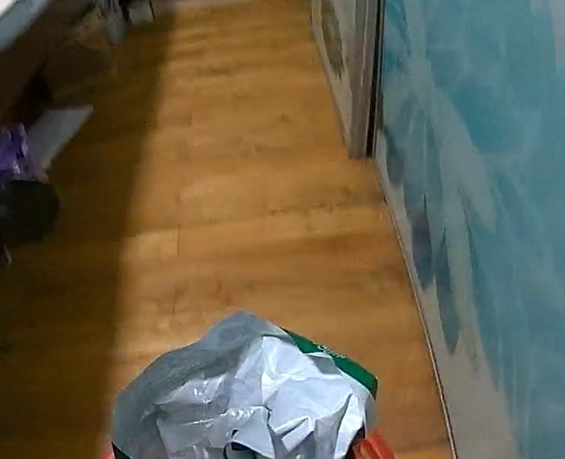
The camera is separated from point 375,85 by 85 centimeters.
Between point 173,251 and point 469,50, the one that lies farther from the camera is point 173,251.
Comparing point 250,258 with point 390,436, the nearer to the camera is point 390,436.
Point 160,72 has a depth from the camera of 134 centimeters.
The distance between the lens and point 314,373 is 12 centimeters.
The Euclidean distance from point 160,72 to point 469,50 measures 110 centimeters.
